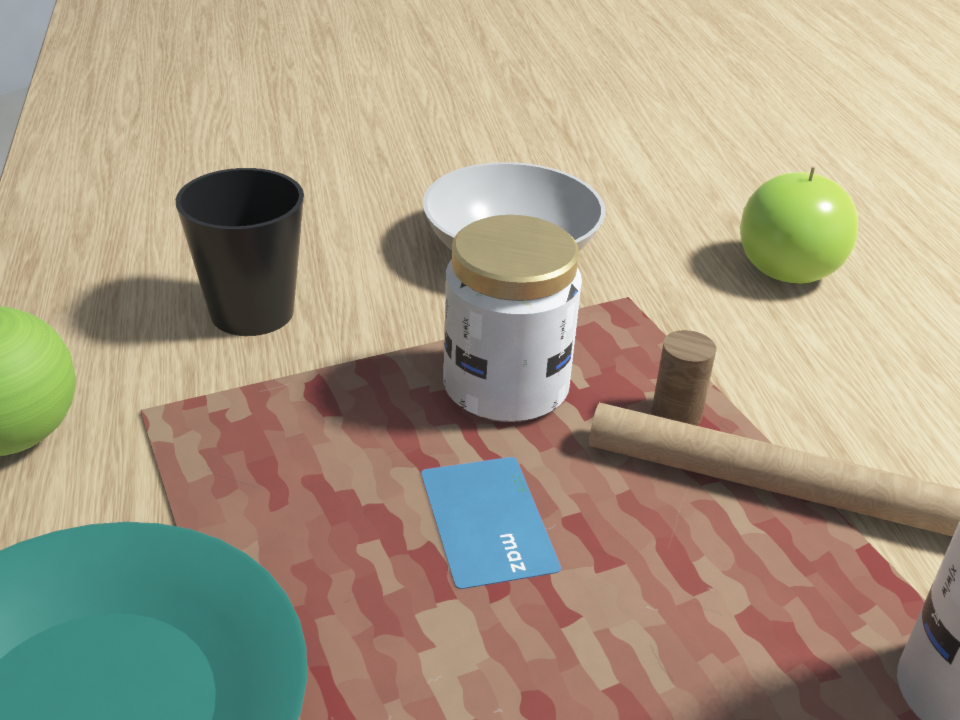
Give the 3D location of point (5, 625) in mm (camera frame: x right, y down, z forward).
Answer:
(-214, 120, 486)

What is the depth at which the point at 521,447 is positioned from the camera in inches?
23.96

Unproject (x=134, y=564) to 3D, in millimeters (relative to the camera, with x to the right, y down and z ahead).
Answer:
(-163, 97, 510)

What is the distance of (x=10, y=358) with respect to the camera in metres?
0.550

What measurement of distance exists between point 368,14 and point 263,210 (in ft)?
1.758

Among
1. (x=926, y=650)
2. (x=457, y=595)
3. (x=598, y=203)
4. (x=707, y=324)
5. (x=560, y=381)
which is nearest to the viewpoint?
(x=926, y=650)

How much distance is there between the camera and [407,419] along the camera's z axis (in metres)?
0.624

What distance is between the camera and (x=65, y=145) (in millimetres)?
886

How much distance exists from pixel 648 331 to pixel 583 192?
0.448 ft

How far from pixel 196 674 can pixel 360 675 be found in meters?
0.072

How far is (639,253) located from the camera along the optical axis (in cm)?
78.6

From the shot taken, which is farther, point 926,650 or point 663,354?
point 663,354

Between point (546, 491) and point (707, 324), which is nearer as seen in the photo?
point (546, 491)

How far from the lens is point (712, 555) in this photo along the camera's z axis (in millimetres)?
549

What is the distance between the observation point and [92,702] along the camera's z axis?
0.461m

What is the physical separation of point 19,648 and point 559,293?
314 mm

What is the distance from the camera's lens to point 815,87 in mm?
1046
